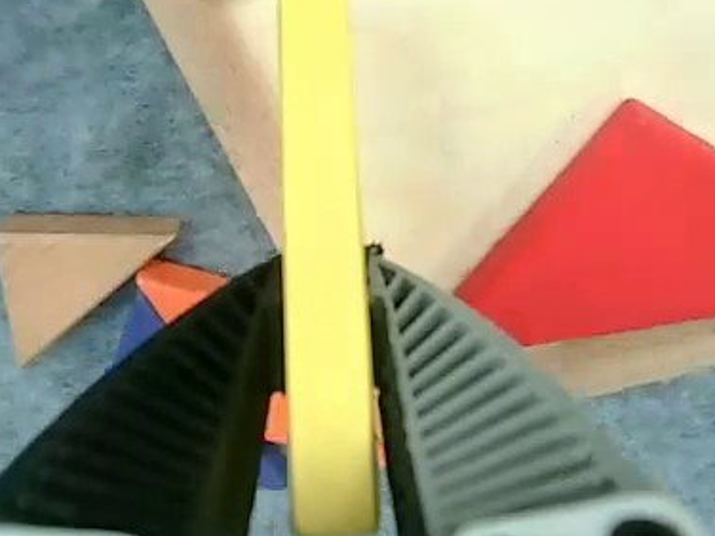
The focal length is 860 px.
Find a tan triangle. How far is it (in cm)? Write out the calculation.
Location: (63, 265)
Endpoints: (31, 215), (104, 300)
Size in pixels = √((104 - 31)² + (300 - 215)²) = 112 px
Actual size ≈ 2.2 cm
Depth = focal length × actual size / size in pixels = 860 × 2.2 / 112 = 16.9 cm
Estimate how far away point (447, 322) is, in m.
0.110
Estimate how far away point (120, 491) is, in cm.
8.4
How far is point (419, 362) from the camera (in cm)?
10.3
